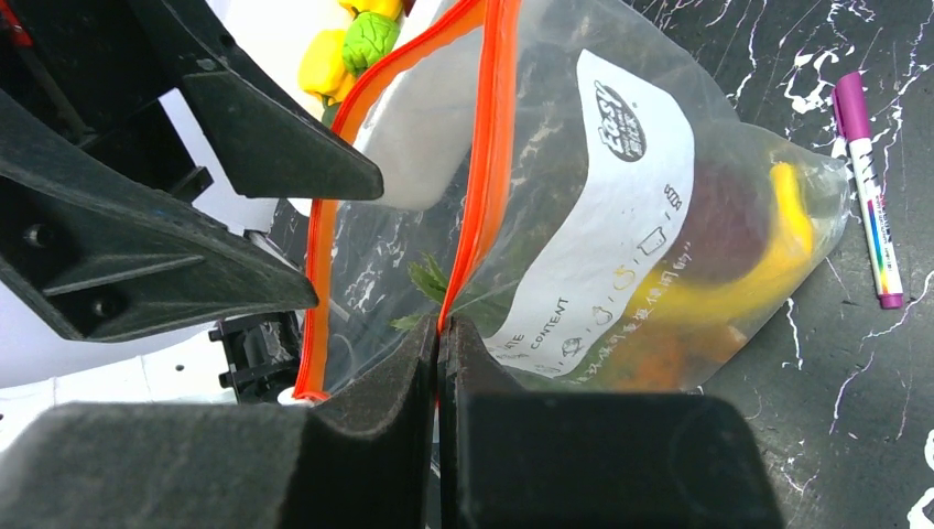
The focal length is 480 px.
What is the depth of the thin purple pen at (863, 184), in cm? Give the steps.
True span ≈ 14.0 cm
Opposite edges: (842, 77), (888, 308)
Span in the image = √((888 − 842)² + (308 − 77)²) = 236 px
Distance from the camera = focal length × true span ÷ span in the image = 480 × 14.0 ÷ 236 = 28.5 cm
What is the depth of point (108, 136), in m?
0.165
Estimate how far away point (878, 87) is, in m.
0.284
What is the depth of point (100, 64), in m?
0.160
